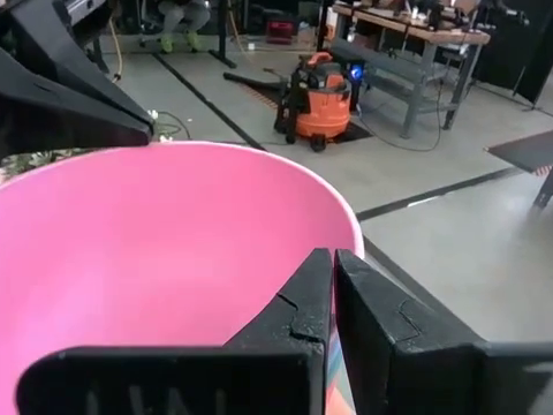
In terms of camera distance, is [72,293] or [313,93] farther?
[313,93]

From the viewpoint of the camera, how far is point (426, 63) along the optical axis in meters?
2.935

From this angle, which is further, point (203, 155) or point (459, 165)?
point (459, 165)

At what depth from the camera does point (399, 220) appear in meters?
2.163

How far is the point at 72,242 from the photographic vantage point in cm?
18.4

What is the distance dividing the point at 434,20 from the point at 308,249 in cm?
321.6

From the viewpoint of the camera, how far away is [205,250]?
20.2 centimetres

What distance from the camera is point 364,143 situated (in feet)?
9.930

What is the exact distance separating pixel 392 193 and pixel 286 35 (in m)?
3.928

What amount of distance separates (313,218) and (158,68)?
458.7cm

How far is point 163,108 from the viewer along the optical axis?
132.30 inches

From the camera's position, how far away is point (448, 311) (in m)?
1.612

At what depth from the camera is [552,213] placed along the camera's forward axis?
230.9 cm

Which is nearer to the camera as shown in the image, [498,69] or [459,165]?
[459,165]

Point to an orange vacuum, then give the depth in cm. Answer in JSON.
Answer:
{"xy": [323, 84], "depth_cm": 271.6}

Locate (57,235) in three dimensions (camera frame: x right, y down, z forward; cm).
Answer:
(-10.0, 1.3, 17.9)

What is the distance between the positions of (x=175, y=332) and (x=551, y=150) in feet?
12.889

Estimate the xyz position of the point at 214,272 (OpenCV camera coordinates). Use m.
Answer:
(-0.032, 0.034, 0.201)
